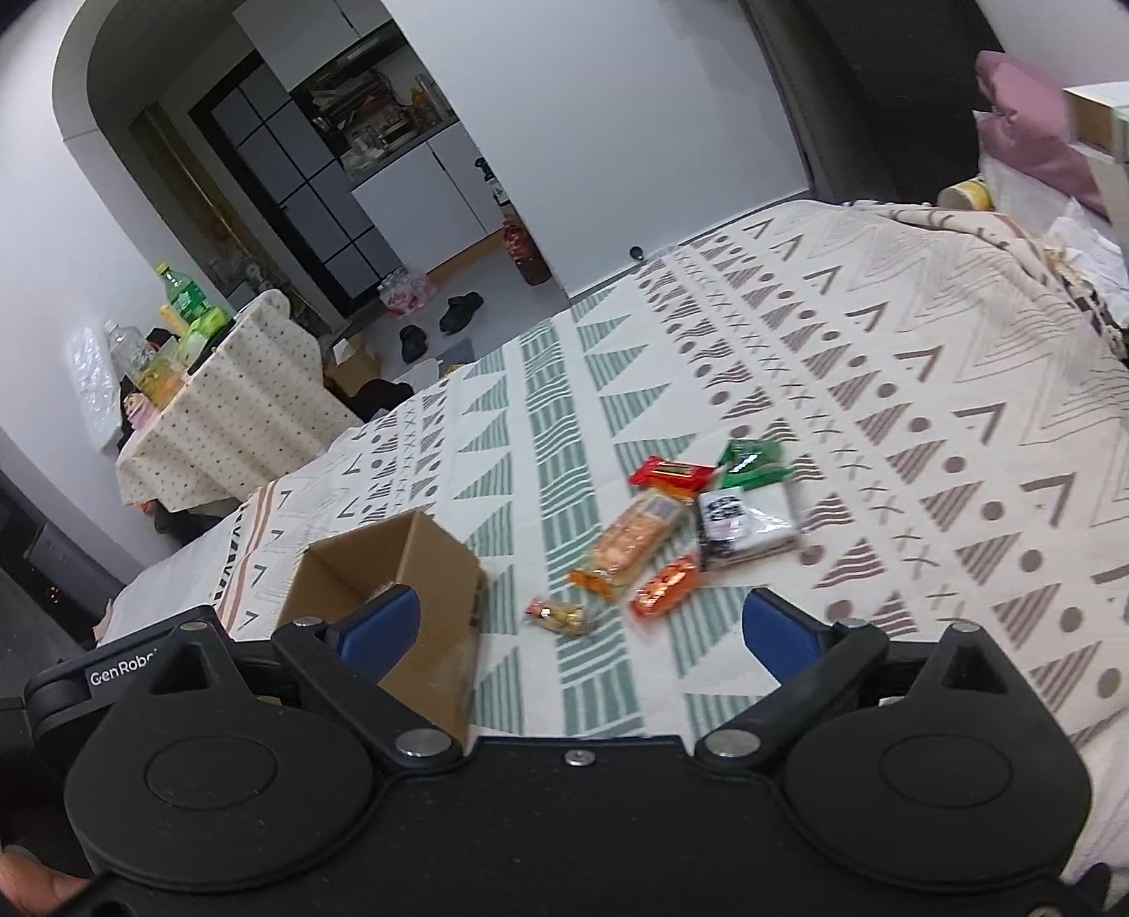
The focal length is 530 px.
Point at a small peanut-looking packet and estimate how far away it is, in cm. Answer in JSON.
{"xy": [562, 614], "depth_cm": 36.7}
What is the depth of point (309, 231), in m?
2.866
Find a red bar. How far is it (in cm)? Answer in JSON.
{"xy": [672, 472], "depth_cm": 41.0}
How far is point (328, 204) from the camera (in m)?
2.778
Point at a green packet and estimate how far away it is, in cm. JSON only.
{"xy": [751, 463], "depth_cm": 35.8}
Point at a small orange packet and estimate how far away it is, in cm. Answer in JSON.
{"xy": [668, 585], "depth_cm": 33.3}
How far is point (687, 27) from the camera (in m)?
1.118
